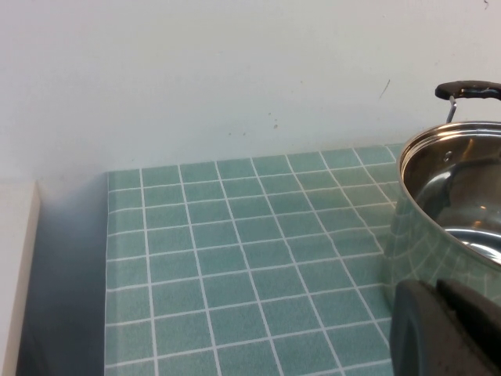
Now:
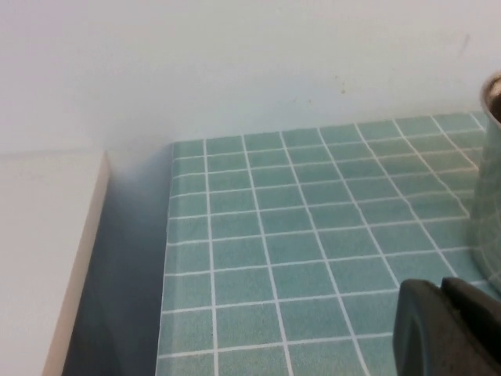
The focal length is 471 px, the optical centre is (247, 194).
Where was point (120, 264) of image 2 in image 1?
[54, 289]
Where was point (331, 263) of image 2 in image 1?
[263, 304]
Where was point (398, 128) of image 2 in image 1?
[324, 160]
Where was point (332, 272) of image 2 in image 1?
[264, 314]
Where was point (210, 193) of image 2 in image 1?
[148, 230]
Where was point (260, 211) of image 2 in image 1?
[197, 250]
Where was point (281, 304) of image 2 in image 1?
[219, 350]
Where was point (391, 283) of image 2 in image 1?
[315, 323]
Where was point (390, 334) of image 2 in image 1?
[315, 373]
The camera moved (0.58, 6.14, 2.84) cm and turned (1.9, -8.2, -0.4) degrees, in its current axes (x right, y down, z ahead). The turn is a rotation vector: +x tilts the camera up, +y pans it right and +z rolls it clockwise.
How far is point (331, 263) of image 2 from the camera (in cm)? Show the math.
Match in image 1: (263, 304)
Lens distortion: small
Corrected for the turn = (263, 304) rotated by (-1.9, 8.2, 0.4) degrees = (331, 323)
Shift in y = 323 − 263 = 60 px
Pixels from centre = 323 − 194 = 129 px
Depth = (focal length × move down − pixels from centre × move ahead) ÷ shift = (471 × 6.14 − 129 × 2.84) ÷ 60 = (2891.94 − 366.36) ÷ 60 = 2525.58 ÷ 60 = 42.1 cm
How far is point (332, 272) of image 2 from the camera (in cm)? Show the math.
Match in image 1: (264, 314)
Lens distortion: small
Corrected for the turn = (264, 314) rotated by (-1.9, 8.2, 0.4) degrees = (332, 333)
Shift in y = 333 − 272 = 61 px
Pixels from centre = 333 − 194 = 139 px
Depth = (focal length × move down − pixels from centre × move ahead) ÷ shift = (471 × 6.14 − 139 × 2.84) ÷ 61 = (2891.94 − 394.76) ÷ 61 = 2497.18 ÷ 61 = 40.9 cm
